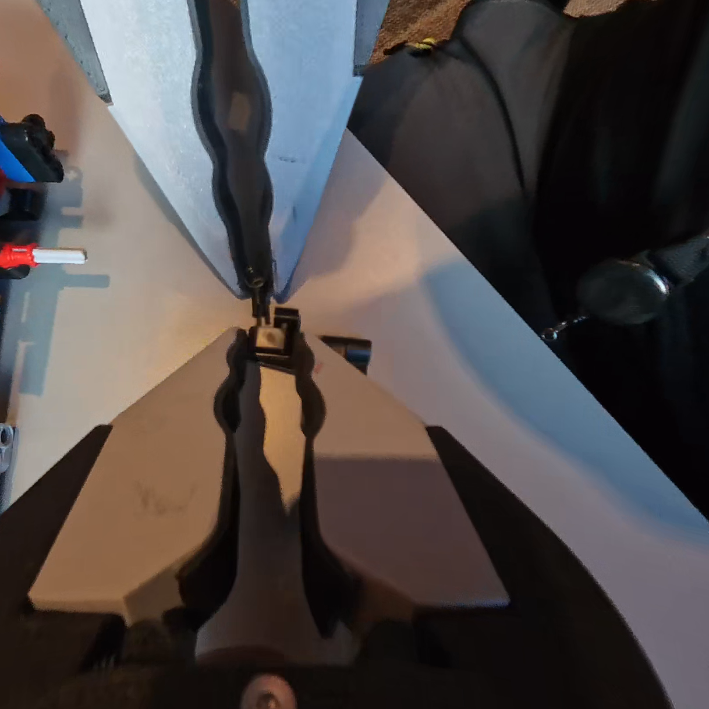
the depth at the point at [64, 109], in millimetres?
=> 164 mm
Between the point at [226, 35] and the point at [148, 114], how far is it, in millimetres?
=> 89 mm
how far away is the point at [633, 298] from the camera in this shot
Report lengths in millimetres.
=> 197 mm
How far is the point at [46, 485] from me, looking through this camera, in millimetres?
=> 72 mm
Not the pixel distance, the real one: how far is the point at [64, 109] from the point at [633, 298], in millimetres?
=> 223 mm
